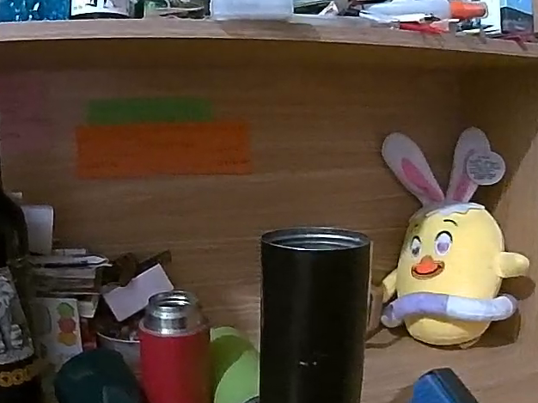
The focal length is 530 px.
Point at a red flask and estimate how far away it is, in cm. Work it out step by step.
Pixel: (174, 369)
Endpoints: (139, 368), (210, 364)
Apparent size = √((210 − 139)² + (368 − 364)²) = 71 px
True size ≈ 6.0 cm
Depth = focal length × true size ÷ apparent size = 530 × 6.0 ÷ 71 = 44.8 cm
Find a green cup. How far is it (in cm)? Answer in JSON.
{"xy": [237, 387], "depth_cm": 42.9}
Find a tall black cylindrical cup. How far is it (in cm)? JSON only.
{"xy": [310, 387], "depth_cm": 28.1}
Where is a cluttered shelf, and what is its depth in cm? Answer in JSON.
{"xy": [197, 32], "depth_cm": 39.1}
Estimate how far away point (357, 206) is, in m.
0.68
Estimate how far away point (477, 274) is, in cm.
54.9
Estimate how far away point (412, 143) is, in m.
0.64
